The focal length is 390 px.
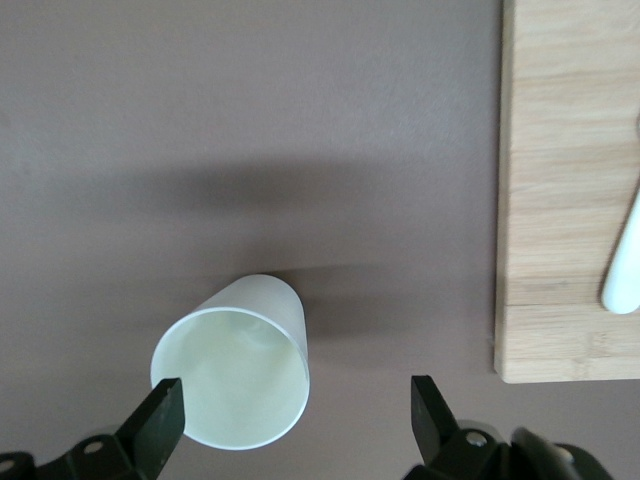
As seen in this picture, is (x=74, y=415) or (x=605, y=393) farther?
(x=74, y=415)

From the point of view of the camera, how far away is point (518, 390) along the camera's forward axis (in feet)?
0.869

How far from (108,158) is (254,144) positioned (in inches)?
3.66

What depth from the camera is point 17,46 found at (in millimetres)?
228

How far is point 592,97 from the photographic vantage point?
20.8cm

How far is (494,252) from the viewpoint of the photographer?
0.244 meters

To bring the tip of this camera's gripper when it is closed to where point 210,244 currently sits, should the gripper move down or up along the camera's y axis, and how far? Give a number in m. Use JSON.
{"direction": "up", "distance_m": 0.058}

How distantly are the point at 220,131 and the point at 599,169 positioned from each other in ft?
0.724

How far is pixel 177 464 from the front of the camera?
0.950 feet

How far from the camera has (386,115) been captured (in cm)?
22.9

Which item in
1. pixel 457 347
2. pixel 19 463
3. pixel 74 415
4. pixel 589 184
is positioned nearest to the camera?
pixel 19 463

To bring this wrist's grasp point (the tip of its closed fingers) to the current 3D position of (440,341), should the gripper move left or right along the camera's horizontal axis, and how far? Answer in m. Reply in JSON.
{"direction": "right", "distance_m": 0.090}

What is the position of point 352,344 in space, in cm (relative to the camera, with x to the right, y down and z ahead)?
(2.1, 7.0, 26.2)

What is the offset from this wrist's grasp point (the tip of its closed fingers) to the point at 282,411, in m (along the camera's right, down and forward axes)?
(-0.009, 0.026, 0.031)

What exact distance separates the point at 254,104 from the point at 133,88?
0.242 ft

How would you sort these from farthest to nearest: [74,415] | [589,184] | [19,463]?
[74,415] > [589,184] > [19,463]

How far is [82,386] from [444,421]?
27.1cm

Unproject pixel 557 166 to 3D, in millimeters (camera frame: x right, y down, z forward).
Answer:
(133, -43, 217)

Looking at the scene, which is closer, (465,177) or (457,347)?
(465,177)

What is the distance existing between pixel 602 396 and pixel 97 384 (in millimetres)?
355

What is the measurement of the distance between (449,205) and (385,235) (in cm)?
4.3

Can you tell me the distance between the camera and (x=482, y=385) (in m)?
0.265

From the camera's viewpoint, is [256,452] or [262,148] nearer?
[262,148]

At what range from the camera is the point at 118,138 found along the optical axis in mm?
237

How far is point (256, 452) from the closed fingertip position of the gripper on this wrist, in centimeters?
15.9

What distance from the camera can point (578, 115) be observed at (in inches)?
8.30

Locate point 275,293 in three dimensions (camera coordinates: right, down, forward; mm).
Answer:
(-26, 29, 219)
